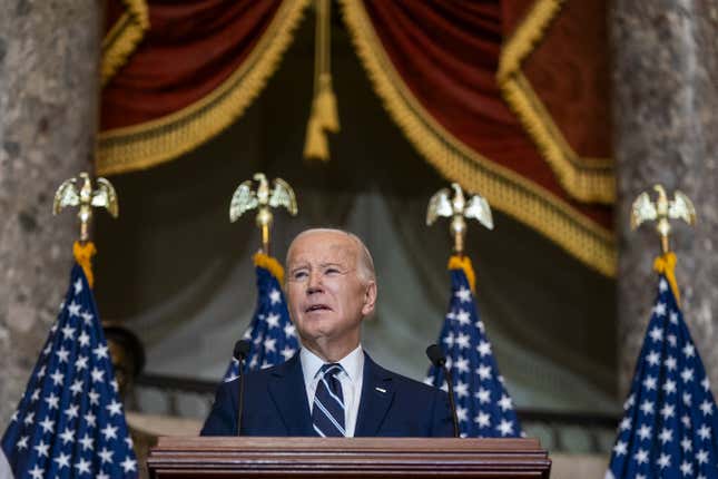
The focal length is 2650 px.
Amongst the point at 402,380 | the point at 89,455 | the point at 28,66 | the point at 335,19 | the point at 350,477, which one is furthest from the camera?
the point at 335,19

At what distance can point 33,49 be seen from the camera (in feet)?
37.0

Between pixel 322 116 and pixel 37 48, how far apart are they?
1696 mm

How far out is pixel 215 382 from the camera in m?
15.5

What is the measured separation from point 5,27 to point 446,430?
4.85m

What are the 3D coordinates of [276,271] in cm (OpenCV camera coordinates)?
(-33, 13, 1055)

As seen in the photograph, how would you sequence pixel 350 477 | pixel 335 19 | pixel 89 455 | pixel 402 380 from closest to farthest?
pixel 350 477 < pixel 402 380 < pixel 89 455 < pixel 335 19

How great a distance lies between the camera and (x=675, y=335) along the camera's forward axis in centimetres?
1027

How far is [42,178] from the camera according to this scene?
35.7ft

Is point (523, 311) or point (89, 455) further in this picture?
point (523, 311)

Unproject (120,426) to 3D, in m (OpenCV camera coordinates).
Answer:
(-0.86, 0.67, 9.54)

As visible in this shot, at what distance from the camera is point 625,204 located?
39.8 feet

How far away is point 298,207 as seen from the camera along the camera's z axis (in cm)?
1750

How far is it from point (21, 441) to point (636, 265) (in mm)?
3567

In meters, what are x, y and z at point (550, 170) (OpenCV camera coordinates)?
(0.90, -0.32, 12.52)

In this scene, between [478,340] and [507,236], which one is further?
[507,236]

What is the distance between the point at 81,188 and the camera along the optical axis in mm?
10164

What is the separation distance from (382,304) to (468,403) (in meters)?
7.46

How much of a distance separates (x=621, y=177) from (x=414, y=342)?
5.27 m

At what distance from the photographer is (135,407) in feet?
50.8

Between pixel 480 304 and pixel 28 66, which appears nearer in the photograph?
pixel 28 66

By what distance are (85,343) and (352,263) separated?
264 cm

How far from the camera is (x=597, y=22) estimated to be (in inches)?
513
